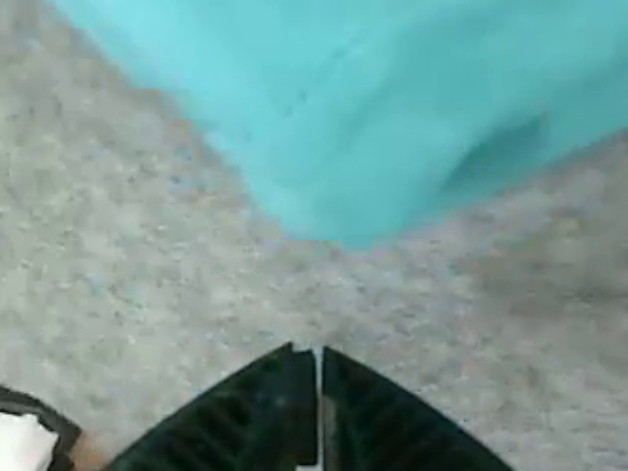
Measured from the camera, the surface at column 220, row 360 is 181 mm away.
From the look of it, the surface at column 381, row 401 is 118 mm from the camera.
Of the surface at column 577, row 159 and the surface at column 167, row 263, the more remote from the camera is the surface at column 167, row 263.
Relative to the camera, the surface at column 87, row 19 sits at a depth of 133 mm.
The segment joining the surface at column 87, row 19 and the surface at column 167, row 263 has a length of 51 mm.
